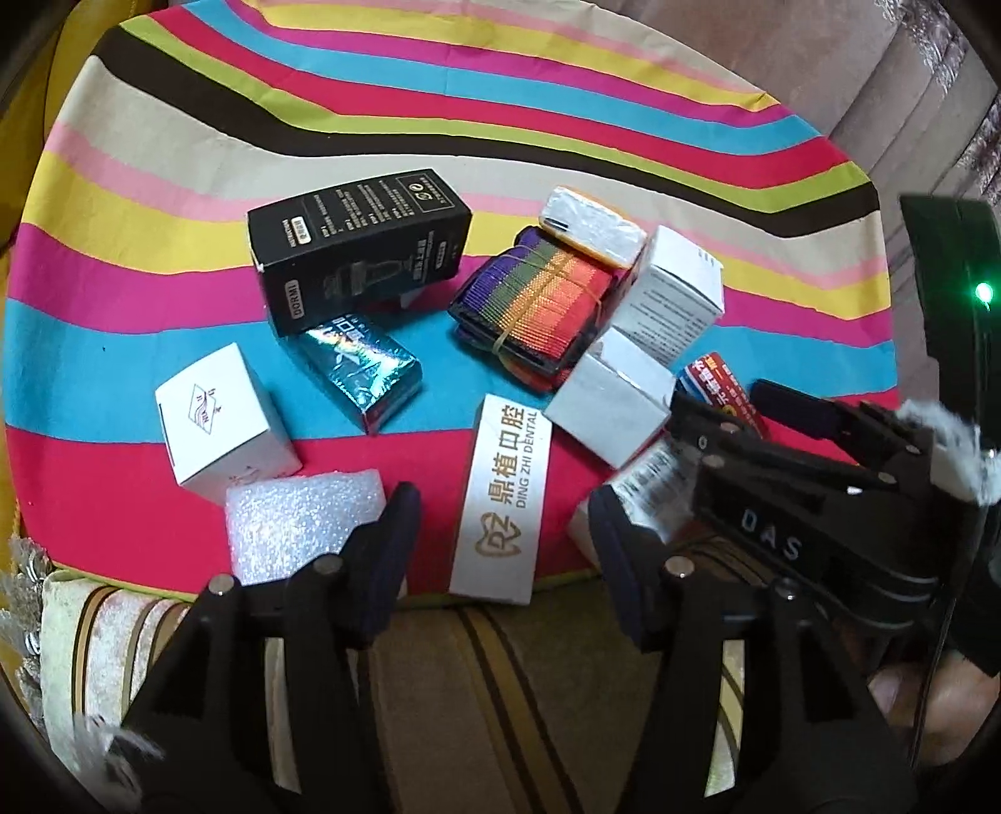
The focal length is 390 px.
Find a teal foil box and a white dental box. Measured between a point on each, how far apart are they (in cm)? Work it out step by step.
Teal foil box: pixel (360, 369), depth ≈ 15.5 cm
White dental box: pixel (506, 494), depth ≈ 15.2 cm
Offset in the image plane ≈ 7.9 cm
Depth offset = 15.5 - 15.2 = 0.3 cm
Straight-line distance = √(offset in the image plane² + depth offset²) = √(7.9² + 0.3²) = 7.9 cm
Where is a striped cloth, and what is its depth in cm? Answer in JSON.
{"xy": [562, 126], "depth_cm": 37.4}
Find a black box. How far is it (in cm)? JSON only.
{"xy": [358, 245], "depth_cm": 13.6}
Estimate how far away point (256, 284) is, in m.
0.198
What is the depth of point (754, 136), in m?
0.406
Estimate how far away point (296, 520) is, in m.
0.117
